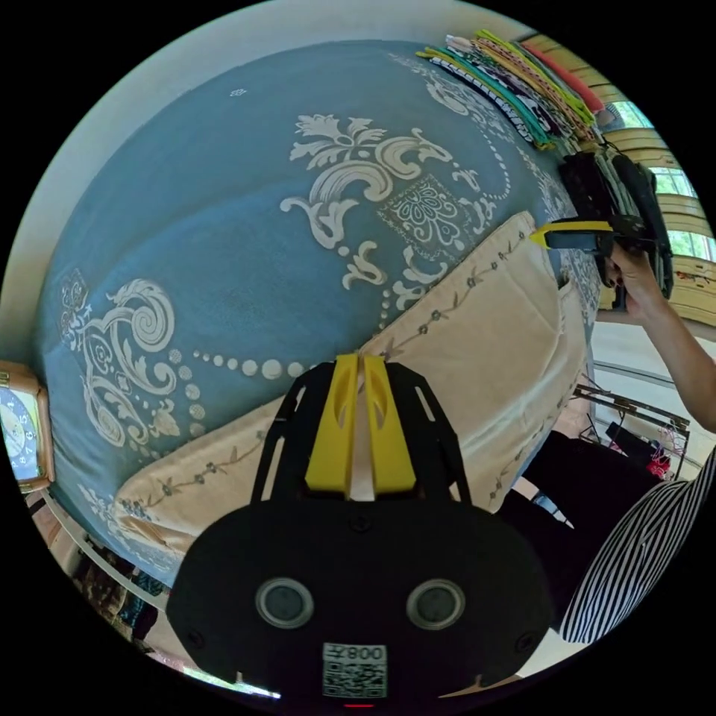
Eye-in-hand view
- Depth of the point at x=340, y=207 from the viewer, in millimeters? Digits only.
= 174
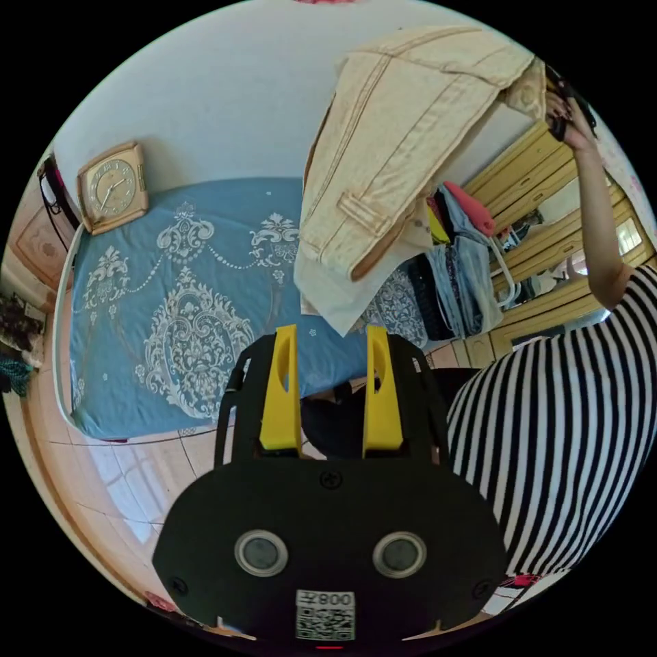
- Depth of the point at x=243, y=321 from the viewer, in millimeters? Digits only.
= 527
